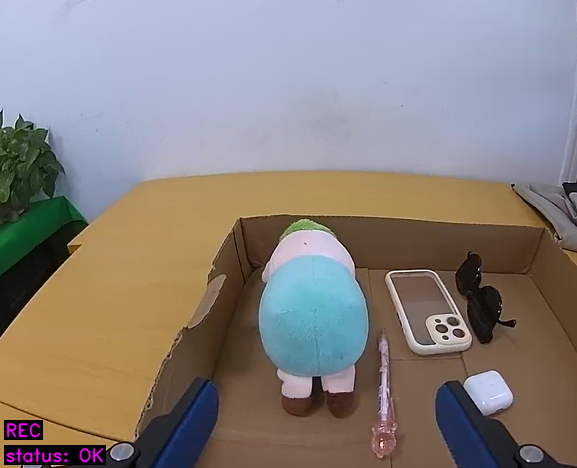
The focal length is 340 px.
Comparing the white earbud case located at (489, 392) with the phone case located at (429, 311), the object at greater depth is the phone case.
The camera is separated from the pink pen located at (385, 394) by 26.6 centimetres.
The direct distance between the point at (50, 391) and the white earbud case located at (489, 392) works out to 47.2 centimetres.
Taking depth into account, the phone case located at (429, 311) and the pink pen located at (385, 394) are 13.6 centimetres apart.
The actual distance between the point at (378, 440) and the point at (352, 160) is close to 75.8 centimetres.
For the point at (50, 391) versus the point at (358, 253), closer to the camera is the point at (50, 391).
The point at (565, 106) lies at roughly 70.1 centimetres from the camera.
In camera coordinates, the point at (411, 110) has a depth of 80.3 centimetres.
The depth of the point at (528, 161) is 80.3 centimetres.
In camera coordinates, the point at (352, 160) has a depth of 88.3 centimetres.
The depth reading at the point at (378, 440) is 22.6 centimetres.
